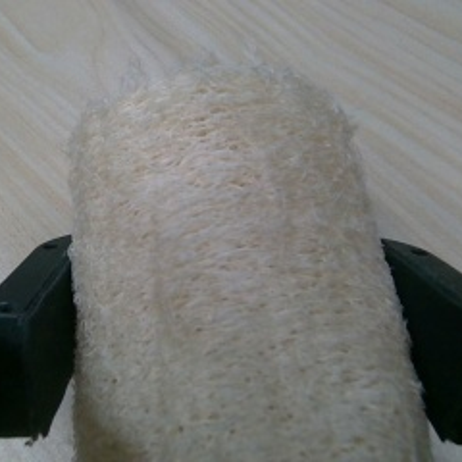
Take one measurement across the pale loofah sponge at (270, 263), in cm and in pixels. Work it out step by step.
Actual size ~ 5.7 cm
Endpoints: (73, 267), (383, 262)
Size in pixels = sqrt((383 - 73)**2 + (267 - 262)**2) = 310 px
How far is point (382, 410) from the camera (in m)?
0.06
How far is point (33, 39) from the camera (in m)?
0.16
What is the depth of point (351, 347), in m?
0.06
